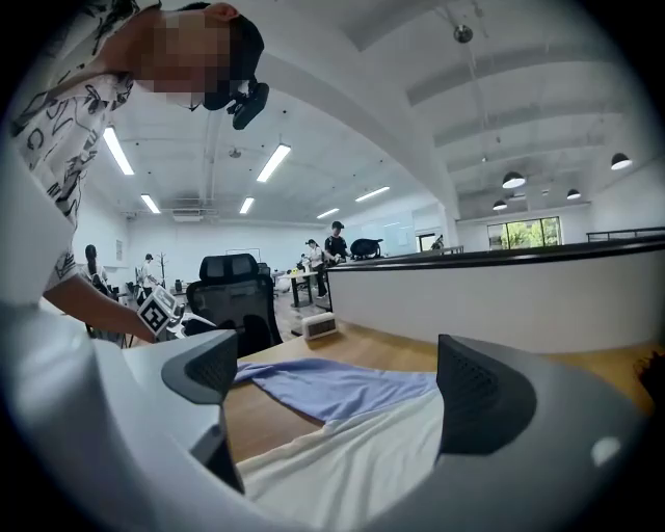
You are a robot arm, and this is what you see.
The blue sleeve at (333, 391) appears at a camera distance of 0.29 metres.
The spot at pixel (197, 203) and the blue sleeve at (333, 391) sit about 6.20 metres from each other.
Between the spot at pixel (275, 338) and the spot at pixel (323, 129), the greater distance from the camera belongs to the spot at pixel (323, 129).
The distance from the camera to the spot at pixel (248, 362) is 0.40 metres.
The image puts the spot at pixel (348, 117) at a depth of 1.01 metres.
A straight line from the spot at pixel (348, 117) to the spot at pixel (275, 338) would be 1.72 metres long.
